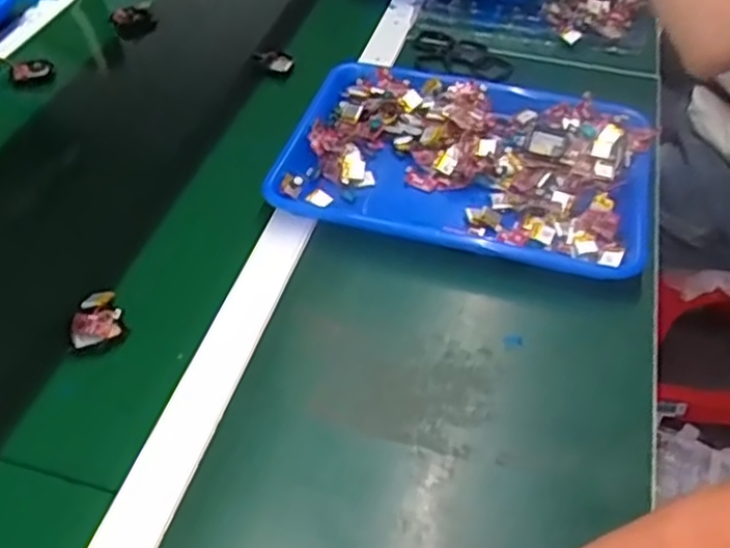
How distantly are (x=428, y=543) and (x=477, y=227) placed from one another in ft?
0.94

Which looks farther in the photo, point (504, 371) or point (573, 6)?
point (573, 6)

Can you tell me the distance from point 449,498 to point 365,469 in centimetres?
5.9

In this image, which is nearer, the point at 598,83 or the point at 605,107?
the point at 605,107

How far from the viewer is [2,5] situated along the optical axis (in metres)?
0.91

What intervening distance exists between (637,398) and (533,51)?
49.7 cm

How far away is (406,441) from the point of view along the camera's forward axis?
51.4cm

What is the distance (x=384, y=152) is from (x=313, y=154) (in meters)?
0.07

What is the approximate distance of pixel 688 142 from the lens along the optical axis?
104.5 centimetres

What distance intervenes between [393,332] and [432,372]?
46 millimetres

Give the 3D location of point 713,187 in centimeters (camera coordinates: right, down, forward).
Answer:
(45.8, -11.4, 98.0)

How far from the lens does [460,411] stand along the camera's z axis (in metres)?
0.53

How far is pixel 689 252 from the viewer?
39.97 inches

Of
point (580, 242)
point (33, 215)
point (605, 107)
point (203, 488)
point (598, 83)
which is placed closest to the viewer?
point (203, 488)

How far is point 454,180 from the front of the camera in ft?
2.29

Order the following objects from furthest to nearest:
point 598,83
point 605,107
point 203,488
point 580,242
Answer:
point 598,83 > point 605,107 > point 580,242 > point 203,488

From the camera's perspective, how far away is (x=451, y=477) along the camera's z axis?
1.632 ft

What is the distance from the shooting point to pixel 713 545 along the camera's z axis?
0.41 meters

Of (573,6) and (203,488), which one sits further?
(573,6)

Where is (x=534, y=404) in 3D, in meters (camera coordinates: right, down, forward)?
(0.122, 0.094, 0.536)

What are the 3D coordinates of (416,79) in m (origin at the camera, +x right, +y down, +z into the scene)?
(0.054, -0.205, 0.788)

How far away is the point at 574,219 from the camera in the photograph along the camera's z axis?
0.65 m

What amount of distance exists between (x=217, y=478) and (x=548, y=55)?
2.071 feet
